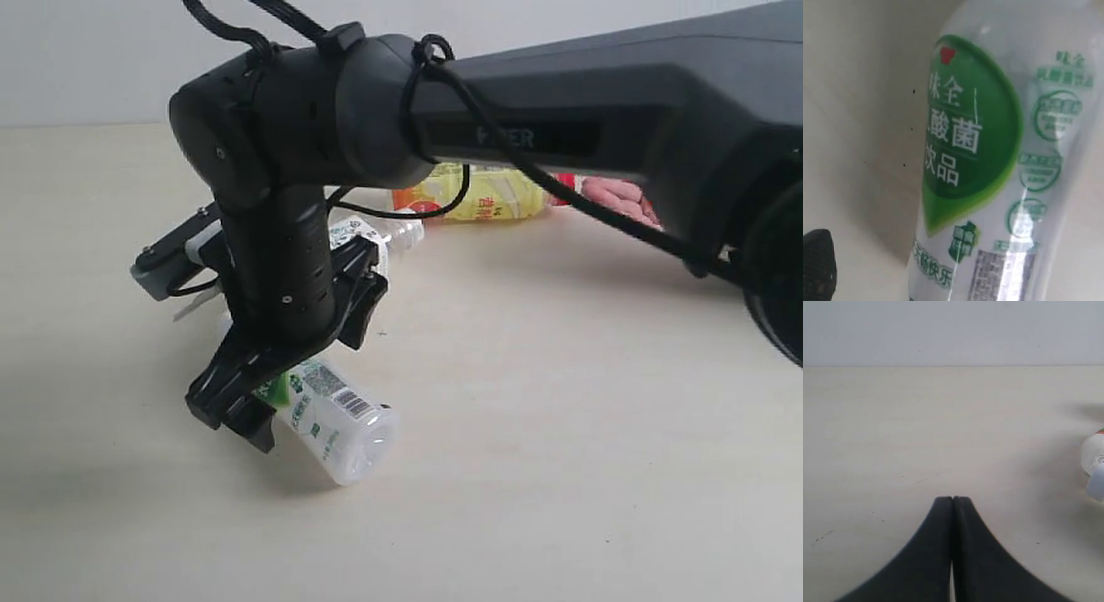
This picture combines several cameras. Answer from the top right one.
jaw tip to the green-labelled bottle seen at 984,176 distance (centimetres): 3
